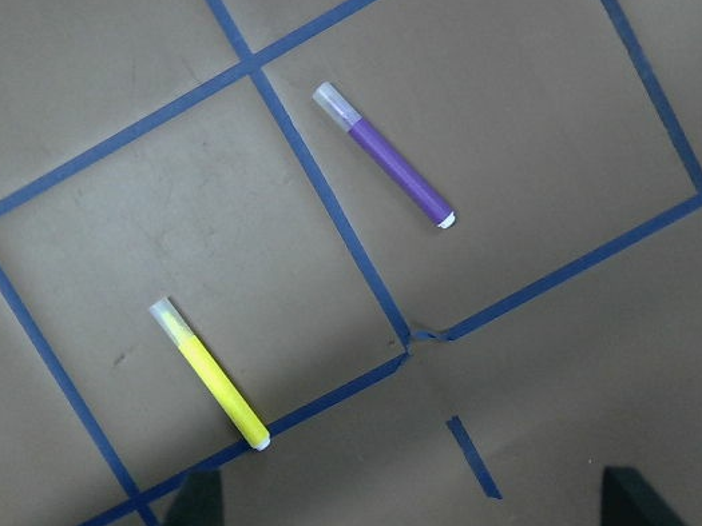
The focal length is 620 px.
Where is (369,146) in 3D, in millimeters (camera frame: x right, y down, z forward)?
(13, -82, 431)

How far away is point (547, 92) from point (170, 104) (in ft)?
0.878

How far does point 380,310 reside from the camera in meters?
0.454

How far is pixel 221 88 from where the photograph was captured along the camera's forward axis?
1.440 ft

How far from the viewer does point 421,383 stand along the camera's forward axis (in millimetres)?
459

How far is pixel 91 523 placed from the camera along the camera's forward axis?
0.482m

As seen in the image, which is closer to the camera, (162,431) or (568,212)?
(568,212)

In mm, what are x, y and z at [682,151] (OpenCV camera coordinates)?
(236, -80, 432)

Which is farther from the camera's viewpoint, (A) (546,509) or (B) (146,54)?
(A) (546,509)

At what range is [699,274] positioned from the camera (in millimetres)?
442

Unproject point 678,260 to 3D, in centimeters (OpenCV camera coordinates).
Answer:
(23.8, -0.1, 44.1)

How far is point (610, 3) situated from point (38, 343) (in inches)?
18.91

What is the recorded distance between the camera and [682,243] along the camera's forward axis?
0.440 m

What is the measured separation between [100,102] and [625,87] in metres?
0.372

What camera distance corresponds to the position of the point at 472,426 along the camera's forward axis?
0.462m

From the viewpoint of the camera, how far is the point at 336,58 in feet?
1.422

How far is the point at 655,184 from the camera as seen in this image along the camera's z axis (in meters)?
0.435

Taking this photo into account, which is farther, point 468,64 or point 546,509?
point 546,509

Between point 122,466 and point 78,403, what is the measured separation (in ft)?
0.190

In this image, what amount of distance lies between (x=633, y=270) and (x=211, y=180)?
0.312 metres

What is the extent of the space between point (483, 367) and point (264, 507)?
197mm
